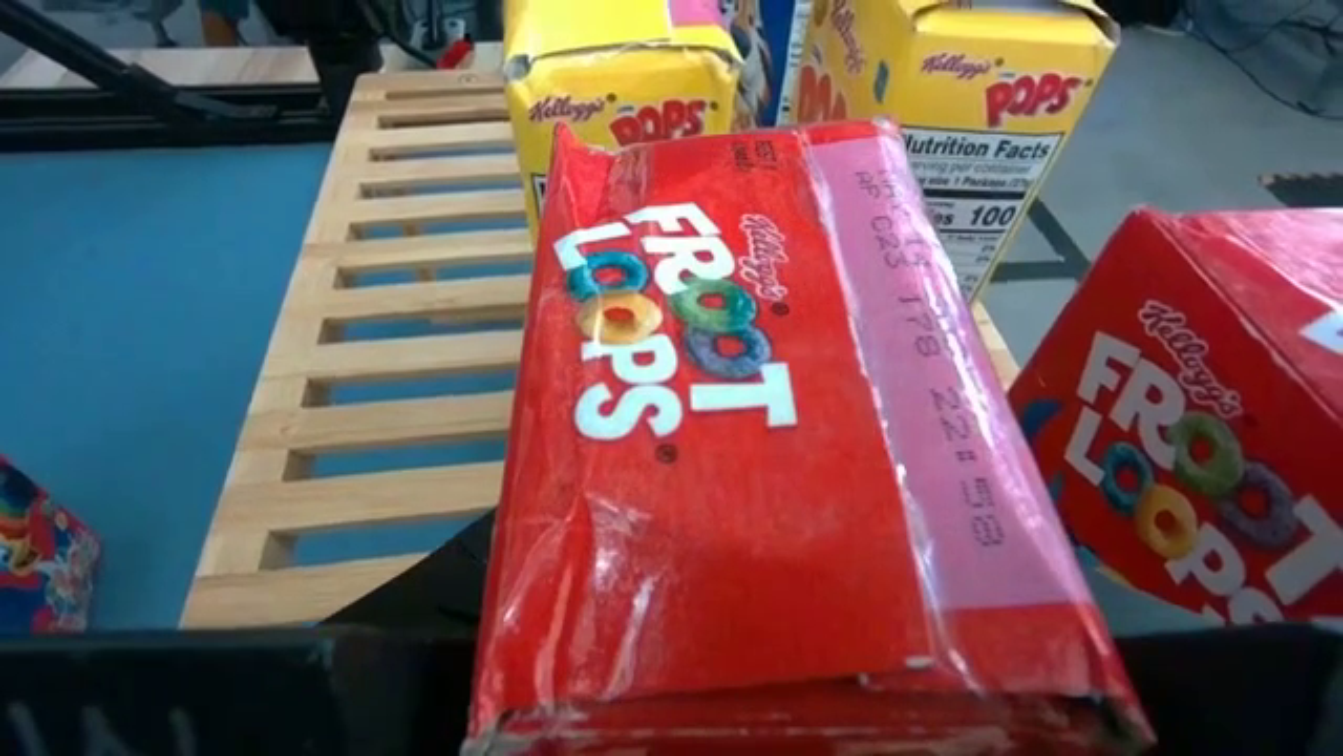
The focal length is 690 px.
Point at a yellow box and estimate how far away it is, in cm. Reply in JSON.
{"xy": [622, 66], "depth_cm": 11.7}
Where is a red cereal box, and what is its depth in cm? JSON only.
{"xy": [785, 578], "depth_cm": 5.7}
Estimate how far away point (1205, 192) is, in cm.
209.1
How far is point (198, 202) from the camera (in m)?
0.541
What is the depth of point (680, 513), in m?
0.061
